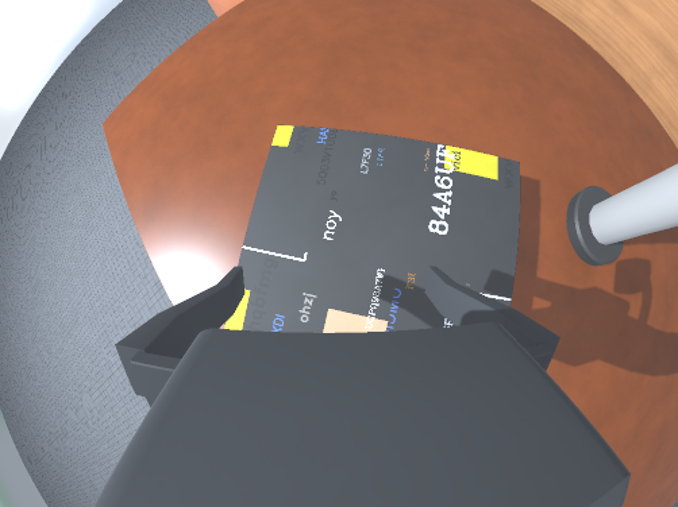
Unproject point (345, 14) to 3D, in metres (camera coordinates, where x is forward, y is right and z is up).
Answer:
(0.329, 0.016, 0.362)

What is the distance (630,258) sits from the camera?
9.05 inches

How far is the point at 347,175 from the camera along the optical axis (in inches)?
9.27

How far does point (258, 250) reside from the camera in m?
0.237

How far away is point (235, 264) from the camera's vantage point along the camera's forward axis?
29.4cm

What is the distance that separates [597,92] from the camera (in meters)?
0.259

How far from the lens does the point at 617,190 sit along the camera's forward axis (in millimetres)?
242

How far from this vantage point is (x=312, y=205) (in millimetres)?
236

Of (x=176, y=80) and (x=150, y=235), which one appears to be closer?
(x=150, y=235)

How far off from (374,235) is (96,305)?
1690 mm

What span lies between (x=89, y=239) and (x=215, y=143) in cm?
160.4

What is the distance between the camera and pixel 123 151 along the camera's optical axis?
350mm

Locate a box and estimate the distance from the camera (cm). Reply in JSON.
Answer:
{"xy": [373, 231], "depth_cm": 22.6}

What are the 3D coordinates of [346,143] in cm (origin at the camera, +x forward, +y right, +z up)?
(24.0, 0.7, 9.6)

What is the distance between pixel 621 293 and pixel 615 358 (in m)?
0.078

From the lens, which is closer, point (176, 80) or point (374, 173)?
point (374, 173)

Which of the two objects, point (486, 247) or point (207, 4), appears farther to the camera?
point (207, 4)

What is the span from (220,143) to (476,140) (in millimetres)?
305
